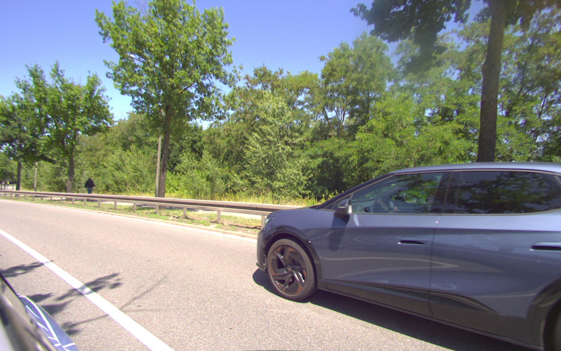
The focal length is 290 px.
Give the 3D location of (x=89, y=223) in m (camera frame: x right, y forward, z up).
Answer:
(-6.58, 10.28, -1.67)

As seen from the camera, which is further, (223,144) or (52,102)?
(223,144)

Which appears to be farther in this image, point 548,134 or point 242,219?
point 548,134

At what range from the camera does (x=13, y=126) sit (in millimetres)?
26357

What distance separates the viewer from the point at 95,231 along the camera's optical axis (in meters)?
8.54

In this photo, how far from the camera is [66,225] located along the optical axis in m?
9.75

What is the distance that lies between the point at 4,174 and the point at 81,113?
59.4 metres

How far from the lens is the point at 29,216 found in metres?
12.7

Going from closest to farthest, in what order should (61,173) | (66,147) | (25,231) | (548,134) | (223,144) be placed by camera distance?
(25,231) < (548,134) < (66,147) < (223,144) < (61,173)

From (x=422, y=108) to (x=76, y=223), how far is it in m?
16.9

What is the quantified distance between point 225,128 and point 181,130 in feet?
39.9

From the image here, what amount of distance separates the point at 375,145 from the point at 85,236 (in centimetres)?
1375

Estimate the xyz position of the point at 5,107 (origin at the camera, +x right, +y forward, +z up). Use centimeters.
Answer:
(-2495, 2691, 602)

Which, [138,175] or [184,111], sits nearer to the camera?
[184,111]

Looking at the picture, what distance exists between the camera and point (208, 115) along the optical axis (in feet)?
49.7

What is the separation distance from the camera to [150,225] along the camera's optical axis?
9586 mm

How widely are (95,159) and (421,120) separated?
5043 cm

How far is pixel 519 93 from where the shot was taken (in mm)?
15833

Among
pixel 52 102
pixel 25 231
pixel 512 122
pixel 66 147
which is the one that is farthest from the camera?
pixel 66 147

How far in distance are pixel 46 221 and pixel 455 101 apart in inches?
764

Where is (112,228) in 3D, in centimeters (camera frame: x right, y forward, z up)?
(-507, 905, -162)

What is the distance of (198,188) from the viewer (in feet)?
73.5

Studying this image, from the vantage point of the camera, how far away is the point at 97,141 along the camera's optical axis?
1979 inches
